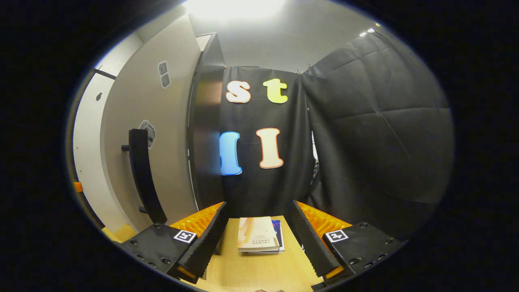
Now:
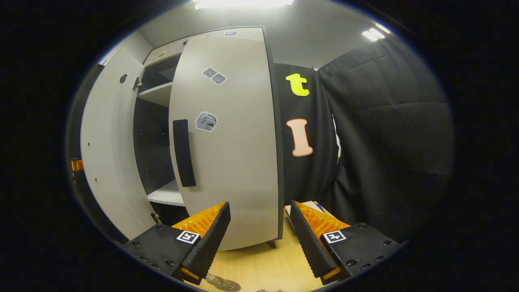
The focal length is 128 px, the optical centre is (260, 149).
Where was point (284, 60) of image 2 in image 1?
[269, 65]
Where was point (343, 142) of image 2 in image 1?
[319, 154]
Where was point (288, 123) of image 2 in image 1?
[257, 132]
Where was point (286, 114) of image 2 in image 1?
[257, 123]
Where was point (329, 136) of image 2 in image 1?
[305, 147]
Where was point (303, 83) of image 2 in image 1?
[282, 89]
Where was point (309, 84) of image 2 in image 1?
[290, 90]
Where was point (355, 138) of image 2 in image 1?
[331, 151]
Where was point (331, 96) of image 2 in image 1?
[311, 103]
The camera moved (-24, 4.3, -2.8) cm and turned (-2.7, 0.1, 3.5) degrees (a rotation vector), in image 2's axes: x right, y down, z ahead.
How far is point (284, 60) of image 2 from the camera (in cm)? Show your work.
In image 1: (269, 65)
Lens distortion: too large to triangulate
Estimated depth ~ 96.9 cm
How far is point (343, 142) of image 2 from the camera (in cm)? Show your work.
In image 1: (319, 154)
Lens distortion: too large to triangulate
Estimated depth ~ 87.1 cm
